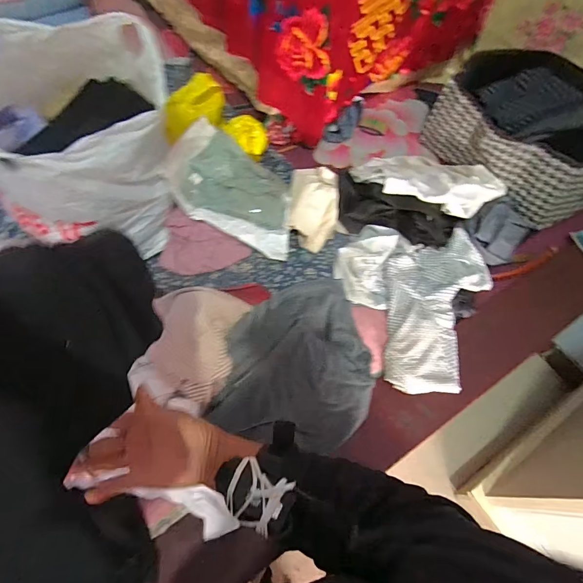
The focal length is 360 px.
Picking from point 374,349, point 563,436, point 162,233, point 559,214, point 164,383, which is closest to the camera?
point 164,383

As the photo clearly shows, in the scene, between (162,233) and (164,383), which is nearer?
(164,383)

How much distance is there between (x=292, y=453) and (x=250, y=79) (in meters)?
0.974

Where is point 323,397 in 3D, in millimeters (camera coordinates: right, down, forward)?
(54, 177, 596)

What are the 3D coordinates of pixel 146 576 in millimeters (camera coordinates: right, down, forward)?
(-202, 400, 499)

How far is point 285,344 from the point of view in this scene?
59.4 cm

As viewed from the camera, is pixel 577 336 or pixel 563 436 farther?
pixel 563 436

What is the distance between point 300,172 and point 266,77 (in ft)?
0.904

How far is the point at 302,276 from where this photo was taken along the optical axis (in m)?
0.739

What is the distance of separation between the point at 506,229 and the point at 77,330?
861 millimetres

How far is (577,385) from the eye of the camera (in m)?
1.368

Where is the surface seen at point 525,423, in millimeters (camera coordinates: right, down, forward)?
(847, 479, 1290)

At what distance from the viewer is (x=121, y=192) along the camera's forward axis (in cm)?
57.5

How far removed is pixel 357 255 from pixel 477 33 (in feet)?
2.886

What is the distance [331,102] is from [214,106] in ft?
0.972

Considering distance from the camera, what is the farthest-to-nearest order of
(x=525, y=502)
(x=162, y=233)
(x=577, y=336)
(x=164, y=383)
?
(x=577, y=336) > (x=525, y=502) > (x=162, y=233) > (x=164, y=383)

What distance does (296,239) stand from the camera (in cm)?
80.2

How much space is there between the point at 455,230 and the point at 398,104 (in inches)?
21.29

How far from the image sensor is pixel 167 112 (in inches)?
33.78

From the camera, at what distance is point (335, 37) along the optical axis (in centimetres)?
82.5

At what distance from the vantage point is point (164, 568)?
51.2 cm

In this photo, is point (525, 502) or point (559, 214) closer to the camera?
point (559, 214)

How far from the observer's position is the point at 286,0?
763mm
